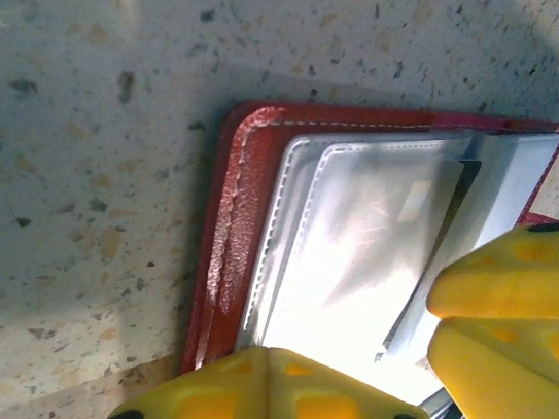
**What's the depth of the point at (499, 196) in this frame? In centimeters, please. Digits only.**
12.9

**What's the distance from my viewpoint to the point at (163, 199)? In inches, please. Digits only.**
2.6

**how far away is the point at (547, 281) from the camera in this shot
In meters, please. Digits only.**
0.110

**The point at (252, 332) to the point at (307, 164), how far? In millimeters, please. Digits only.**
39

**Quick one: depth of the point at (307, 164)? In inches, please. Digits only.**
2.8

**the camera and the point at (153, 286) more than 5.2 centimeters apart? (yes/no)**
yes

